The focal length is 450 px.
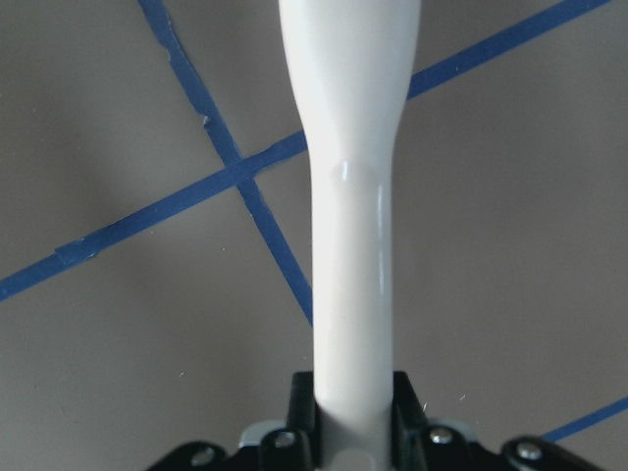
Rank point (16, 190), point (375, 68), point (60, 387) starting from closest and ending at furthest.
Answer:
point (375, 68), point (16, 190), point (60, 387)

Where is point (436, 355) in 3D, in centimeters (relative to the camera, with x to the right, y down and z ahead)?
(6.9, 7.4, 27.0)

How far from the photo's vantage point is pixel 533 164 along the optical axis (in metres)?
0.241

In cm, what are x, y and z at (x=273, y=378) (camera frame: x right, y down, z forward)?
(-2.7, 8.5, 26.3)

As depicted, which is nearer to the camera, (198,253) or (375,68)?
(375,68)

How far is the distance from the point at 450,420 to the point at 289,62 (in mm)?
241

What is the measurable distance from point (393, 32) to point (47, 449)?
29.0cm

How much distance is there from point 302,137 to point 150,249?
9.7 centimetres

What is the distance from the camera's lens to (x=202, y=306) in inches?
9.67

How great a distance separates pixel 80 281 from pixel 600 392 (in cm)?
32.0

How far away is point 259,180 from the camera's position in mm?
228

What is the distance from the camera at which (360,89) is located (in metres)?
0.133

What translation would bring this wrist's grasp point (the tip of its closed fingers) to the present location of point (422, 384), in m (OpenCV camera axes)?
(0.051, 0.032, 0.116)

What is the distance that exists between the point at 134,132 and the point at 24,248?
0.083 metres

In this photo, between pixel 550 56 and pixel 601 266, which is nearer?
pixel 550 56

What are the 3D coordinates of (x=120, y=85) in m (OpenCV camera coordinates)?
(-0.091, -0.067, 0.206)

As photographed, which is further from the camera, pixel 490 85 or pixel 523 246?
pixel 523 246

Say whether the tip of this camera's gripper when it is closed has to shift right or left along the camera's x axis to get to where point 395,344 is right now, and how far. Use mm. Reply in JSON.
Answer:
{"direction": "right", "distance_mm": 34}

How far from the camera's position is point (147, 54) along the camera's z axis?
7.99 inches

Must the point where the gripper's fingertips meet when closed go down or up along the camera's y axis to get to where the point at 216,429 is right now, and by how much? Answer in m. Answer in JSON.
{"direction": "down", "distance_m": 0.057}

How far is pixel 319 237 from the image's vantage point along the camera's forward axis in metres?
0.141

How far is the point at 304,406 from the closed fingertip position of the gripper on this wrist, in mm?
32

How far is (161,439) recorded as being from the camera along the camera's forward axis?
0.880 ft

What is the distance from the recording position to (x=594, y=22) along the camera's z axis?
0.222 metres

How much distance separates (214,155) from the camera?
221 millimetres

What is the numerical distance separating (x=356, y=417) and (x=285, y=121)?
142 millimetres

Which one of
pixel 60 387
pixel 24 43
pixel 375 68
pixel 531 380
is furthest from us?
pixel 531 380
